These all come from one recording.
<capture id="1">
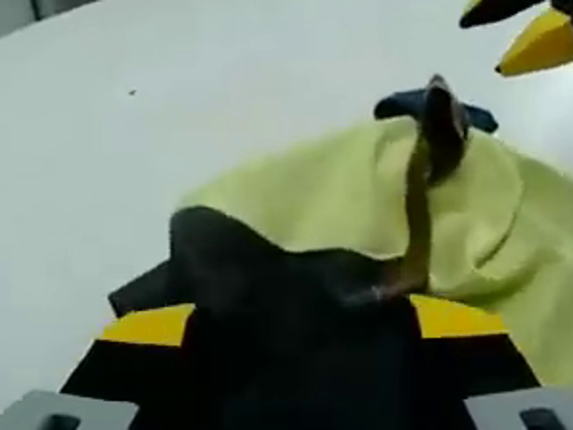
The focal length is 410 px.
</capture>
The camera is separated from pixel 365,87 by 38.2 centimetres.
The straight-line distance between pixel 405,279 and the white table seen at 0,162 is 37.4 centimetres.
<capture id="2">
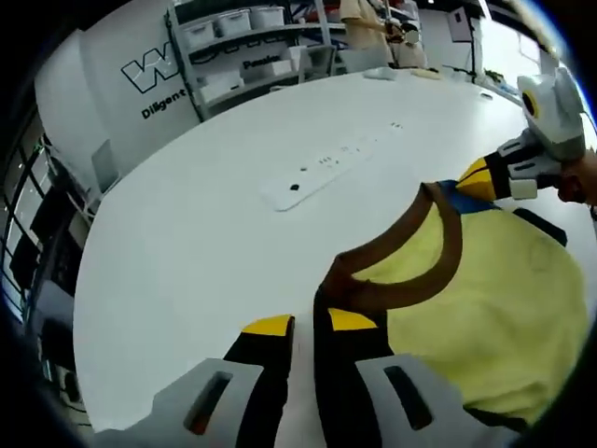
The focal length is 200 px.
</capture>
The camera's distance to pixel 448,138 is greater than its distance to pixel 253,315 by 11.6 centimetres.
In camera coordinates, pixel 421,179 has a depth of 19.7 centimetres.
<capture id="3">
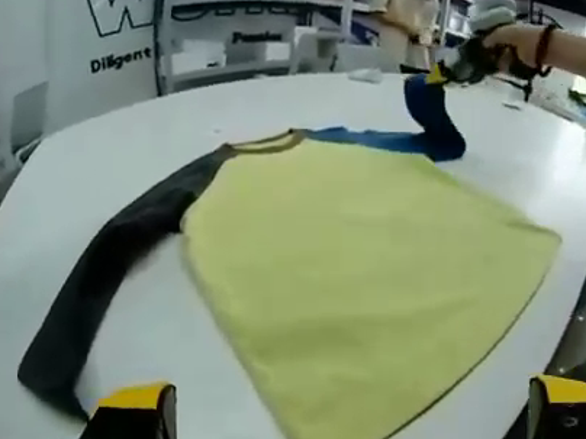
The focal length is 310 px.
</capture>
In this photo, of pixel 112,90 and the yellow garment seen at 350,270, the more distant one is pixel 112,90.
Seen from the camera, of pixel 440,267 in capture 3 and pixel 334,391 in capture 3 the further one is pixel 440,267 in capture 3.
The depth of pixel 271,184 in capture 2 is 23.8 centimetres.
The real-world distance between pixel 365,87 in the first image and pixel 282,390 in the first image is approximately 30.5 centimetres.
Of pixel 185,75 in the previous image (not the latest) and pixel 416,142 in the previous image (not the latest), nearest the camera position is pixel 416,142 in the previous image (not the latest).
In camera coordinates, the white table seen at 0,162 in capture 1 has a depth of 33.1 centimetres.
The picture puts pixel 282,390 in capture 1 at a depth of 16.6 centimetres.
